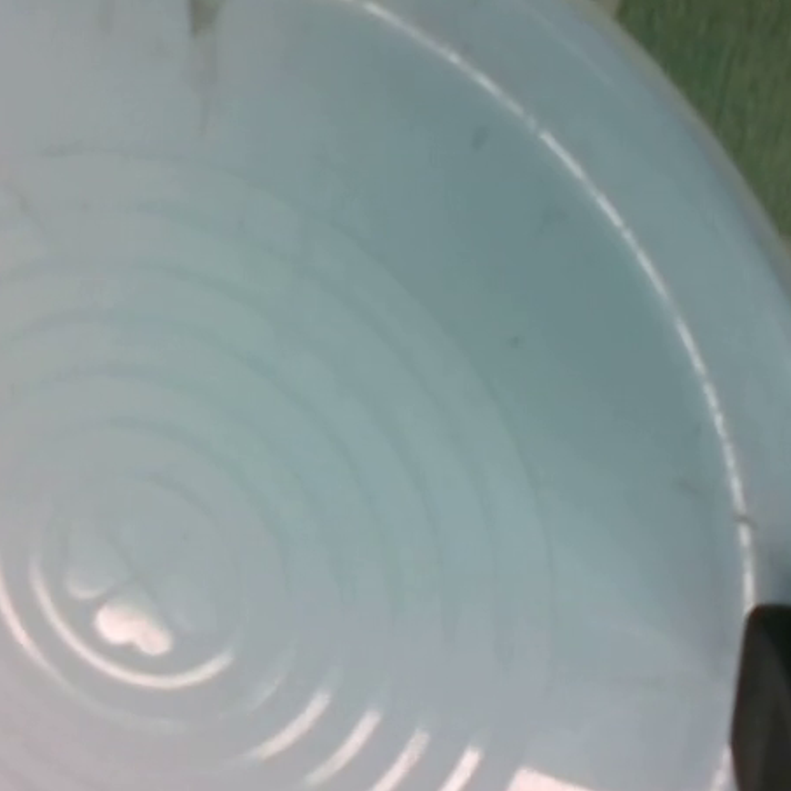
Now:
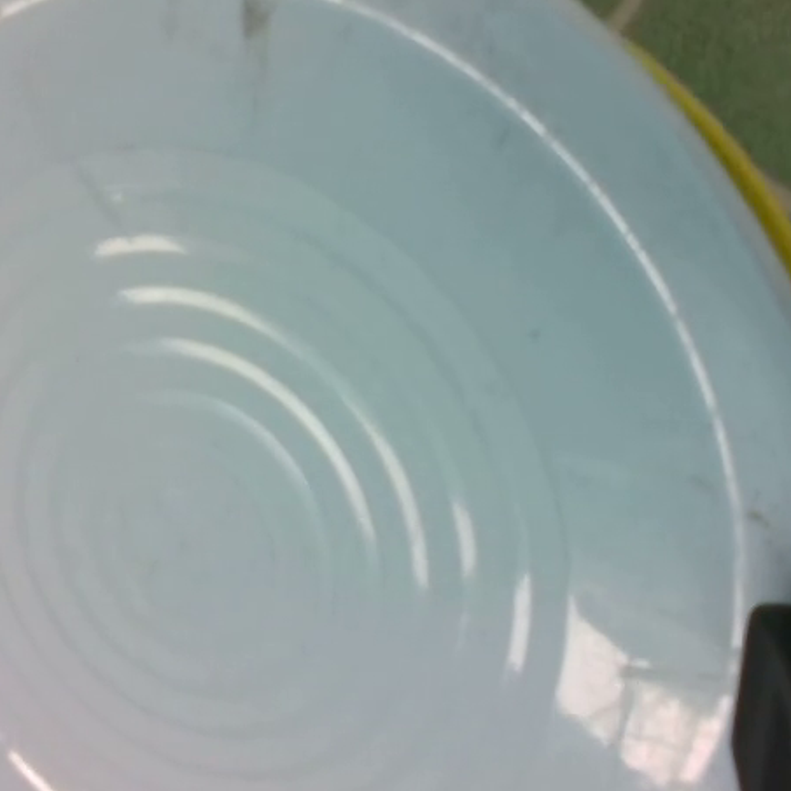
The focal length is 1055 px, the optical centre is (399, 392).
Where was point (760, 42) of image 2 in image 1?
out of view
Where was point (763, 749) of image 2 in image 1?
on the gripper
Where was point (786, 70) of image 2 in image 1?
out of view
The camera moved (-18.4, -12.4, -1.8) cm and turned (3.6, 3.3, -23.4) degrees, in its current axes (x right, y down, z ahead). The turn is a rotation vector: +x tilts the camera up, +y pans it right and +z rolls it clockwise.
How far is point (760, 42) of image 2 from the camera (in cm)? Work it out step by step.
In image 1: out of view, so can't triangulate
Estimated depth ≈ 18.9 cm
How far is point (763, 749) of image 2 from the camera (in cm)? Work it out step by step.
In image 1: it moves with the camera, so can't triangulate
Estimated depth ≈ 10.4 cm
